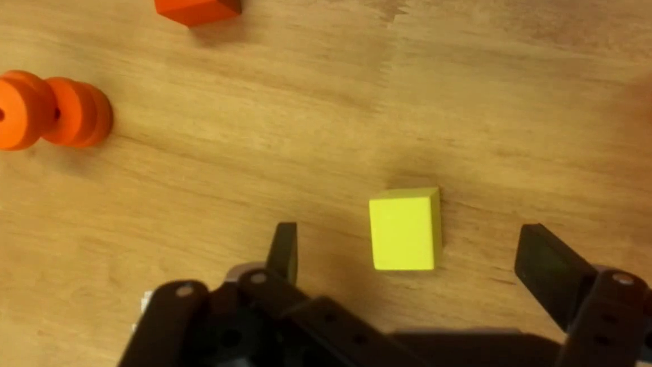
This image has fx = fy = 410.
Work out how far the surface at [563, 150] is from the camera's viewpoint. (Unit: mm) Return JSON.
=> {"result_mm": 196}
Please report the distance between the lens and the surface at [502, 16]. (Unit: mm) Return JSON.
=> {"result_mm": 193}
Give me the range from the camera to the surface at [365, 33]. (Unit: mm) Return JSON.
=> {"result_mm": 208}
